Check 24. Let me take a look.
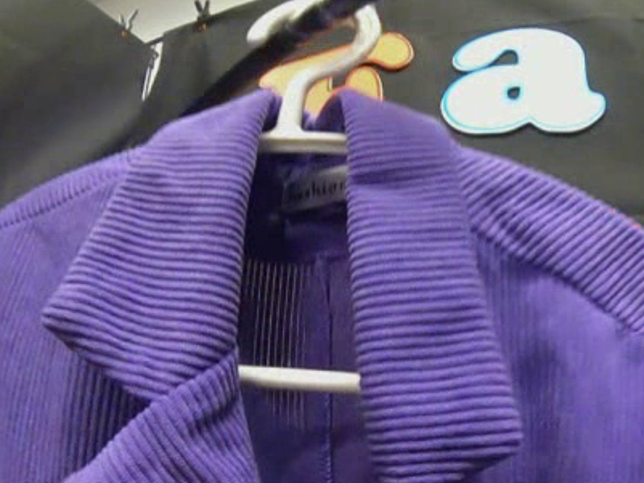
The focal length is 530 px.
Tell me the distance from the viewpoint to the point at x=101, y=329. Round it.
The point at x=101, y=329 sits about 14 cm away.

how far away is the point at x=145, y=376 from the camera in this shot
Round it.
The camera is 13 cm from the point at x=145, y=376.

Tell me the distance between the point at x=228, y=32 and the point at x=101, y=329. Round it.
That's roughly 98 cm.

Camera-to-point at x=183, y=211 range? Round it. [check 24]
Somewhere near 16 cm.

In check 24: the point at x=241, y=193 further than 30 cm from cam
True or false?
False

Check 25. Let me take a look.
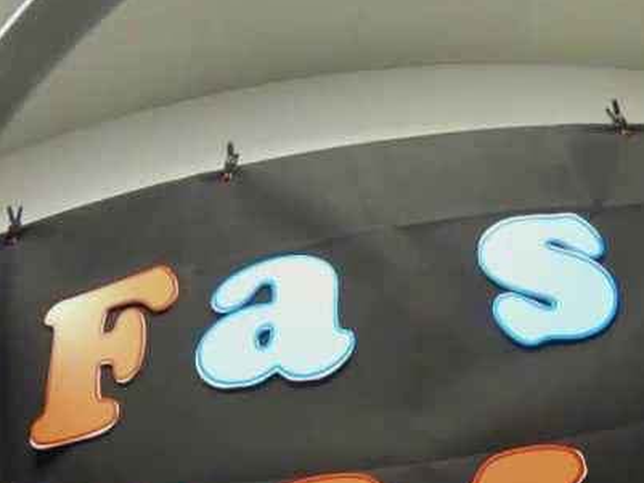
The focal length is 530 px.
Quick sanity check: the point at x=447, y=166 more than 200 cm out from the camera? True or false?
False

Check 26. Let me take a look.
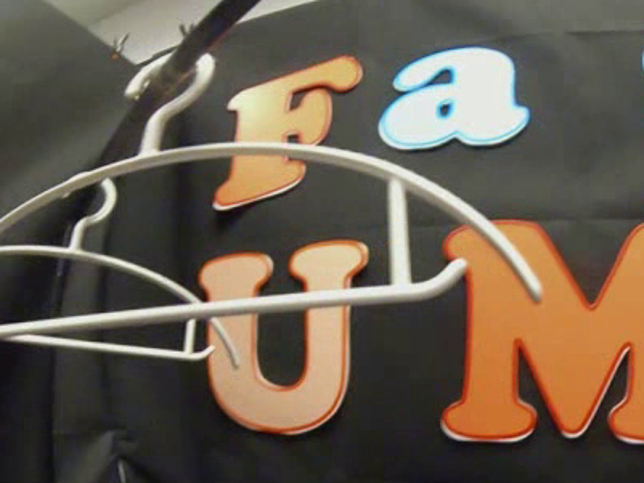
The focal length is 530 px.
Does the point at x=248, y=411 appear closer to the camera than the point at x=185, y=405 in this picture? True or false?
True

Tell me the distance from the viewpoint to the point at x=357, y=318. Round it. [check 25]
68 cm.

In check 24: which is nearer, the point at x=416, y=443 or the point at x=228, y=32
The point at x=416, y=443 sits closer.

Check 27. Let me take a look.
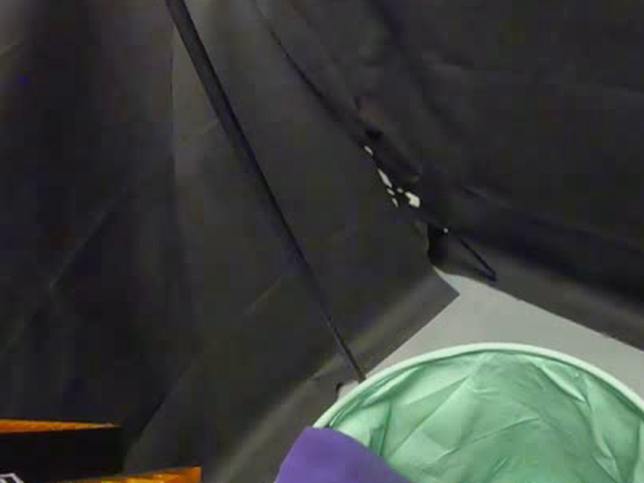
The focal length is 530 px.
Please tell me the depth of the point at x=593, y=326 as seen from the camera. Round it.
Its depth is about 102 cm.

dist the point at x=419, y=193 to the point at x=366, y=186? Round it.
Looks like 12 cm.

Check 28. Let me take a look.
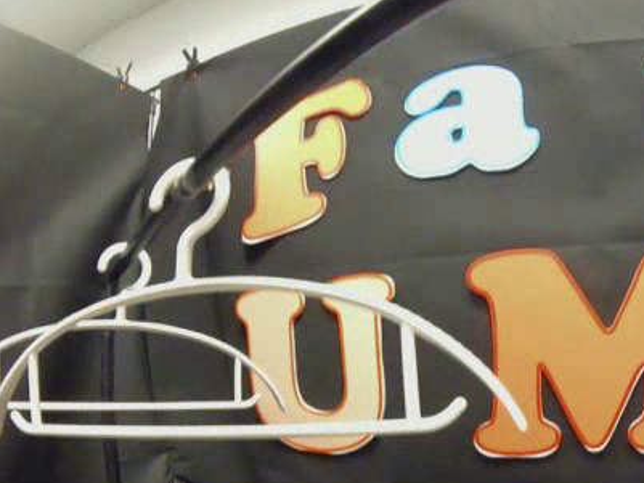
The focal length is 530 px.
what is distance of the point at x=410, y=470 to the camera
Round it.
The depth is 68 cm.

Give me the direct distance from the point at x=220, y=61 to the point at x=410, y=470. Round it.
Somewhere around 99 cm.

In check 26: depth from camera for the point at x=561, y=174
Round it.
I'd estimate 64 cm.

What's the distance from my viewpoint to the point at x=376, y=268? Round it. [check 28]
Around 75 cm.

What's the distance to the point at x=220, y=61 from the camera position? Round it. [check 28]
About 108 cm from the camera.

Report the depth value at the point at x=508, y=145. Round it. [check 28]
Looks like 71 cm.

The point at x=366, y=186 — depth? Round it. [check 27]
The point at x=366, y=186 sits about 108 cm away.

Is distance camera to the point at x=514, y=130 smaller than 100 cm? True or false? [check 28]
True

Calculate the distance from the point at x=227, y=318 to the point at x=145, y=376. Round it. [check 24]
About 3 cm.

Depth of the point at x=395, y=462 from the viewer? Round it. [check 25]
The camera is 53 cm from the point at x=395, y=462.

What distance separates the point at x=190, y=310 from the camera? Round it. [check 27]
Somewhere near 104 cm.

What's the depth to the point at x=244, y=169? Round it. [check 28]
Maybe 94 cm.

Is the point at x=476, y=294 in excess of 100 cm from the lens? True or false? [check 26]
False

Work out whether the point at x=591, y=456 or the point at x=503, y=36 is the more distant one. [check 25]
My answer is the point at x=503, y=36.

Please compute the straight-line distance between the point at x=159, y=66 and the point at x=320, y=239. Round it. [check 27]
Roughly 51 cm in a straight line.

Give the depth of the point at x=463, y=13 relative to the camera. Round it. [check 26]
The camera is 82 cm from the point at x=463, y=13.

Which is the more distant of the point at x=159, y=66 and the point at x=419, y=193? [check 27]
Probably the point at x=419, y=193.

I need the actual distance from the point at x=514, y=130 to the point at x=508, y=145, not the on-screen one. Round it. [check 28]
Around 3 cm.

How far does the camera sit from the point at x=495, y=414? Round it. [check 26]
Approximately 58 cm.

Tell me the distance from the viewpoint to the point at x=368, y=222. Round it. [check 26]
Its depth is about 74 cm.

